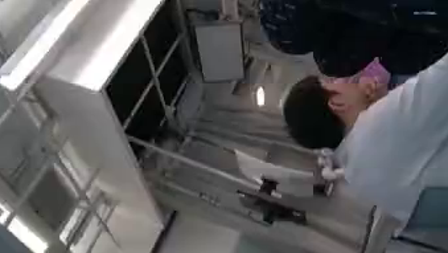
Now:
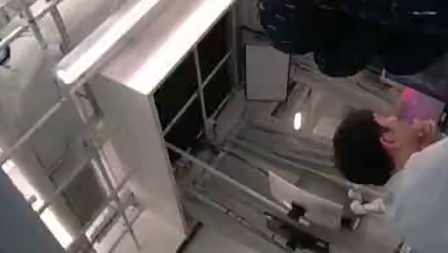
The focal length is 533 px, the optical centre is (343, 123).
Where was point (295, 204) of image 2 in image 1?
[265, 179]
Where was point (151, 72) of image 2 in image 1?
[100, 66]
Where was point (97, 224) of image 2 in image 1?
[70, 227]
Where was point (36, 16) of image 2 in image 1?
out of view
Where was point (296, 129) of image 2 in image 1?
[260, 105]
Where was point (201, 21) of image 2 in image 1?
[144, 8]
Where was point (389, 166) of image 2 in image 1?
[341, 127]
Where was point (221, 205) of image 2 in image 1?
[193, 191]
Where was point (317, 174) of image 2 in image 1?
[286, 146]
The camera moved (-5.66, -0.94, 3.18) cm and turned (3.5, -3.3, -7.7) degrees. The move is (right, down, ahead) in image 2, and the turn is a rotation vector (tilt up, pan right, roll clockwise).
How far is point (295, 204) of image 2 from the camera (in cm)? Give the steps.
Same point in image 1: (265, 179)
Lens distortion: small
Without the rotation = (265, 179) rotated by (-3.5, 3.3, 7.7) degrees = (287, 203)
Shift in x = 287 - 295 = -8 px, too small to triangulate
Estimated depth ≈ 374.9 cm
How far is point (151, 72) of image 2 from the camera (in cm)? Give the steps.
Same point in image 1: (100, 66)
Lens distortion: small
Without the rotation = (100, 66) rotated by (-3.5, 3.3, 7.7) degrees = (145, 71)
Shift in x = 145 - 151 = -6 px, too small to triangulate
Estimated depth ≈ 315.9 cm
